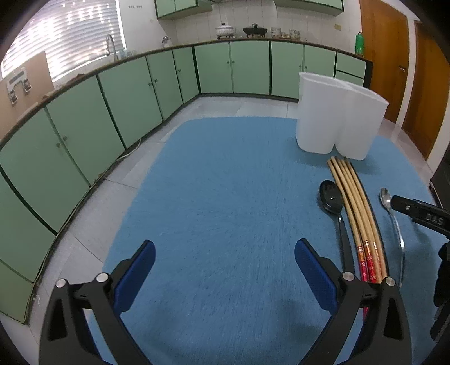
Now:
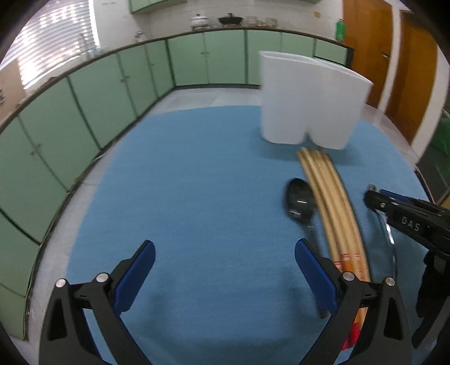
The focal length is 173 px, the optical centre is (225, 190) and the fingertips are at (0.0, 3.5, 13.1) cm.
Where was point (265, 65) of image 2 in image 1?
[304, 87]
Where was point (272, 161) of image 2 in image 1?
[306, 167]
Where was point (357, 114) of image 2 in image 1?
[376, 130]
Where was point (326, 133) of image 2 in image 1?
[349, 145]
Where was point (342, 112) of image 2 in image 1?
[364, 128]
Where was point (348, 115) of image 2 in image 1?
[369, 131]
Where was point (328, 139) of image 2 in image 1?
[351, 150]
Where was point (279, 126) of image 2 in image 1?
[311, 138]
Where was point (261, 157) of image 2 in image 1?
[296, 163]
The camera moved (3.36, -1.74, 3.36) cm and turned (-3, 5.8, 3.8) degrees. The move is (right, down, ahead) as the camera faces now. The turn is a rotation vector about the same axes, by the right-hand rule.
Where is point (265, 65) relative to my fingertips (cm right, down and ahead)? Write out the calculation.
Same point in image 1: (304, 87)
Lens distortion: too large to triangulate
Depth by eye ≈ 14.9 cm
Right of the camera ≈ 4.4 cm
Down from the camera ≈ -13.8 cm
Offset = (right, down, depth) − fingertips = (4.4, -13.8, 14.9) − (0.0, 3.5, 13.1) = (4.4, -17.3, 1.8) cm
Would the fingertips close on that exact spot? no
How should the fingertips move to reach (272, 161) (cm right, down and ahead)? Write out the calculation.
Same point in image 1: (306, 167)
Lens distortion: too large to triangulate
Depth by eye ≈ 19.6 cm
Right of the camera ≈ 5.6 cm
Down from the camera ≈ -3.5 cm
Offset = (right, down, depth) − fingertips = (5.6, -3.5, 19.6) − (0.0, 3.5, 13.1) = (5.6, -7.0, 6.5) cm
Would the fingertips close on that exact spot? no
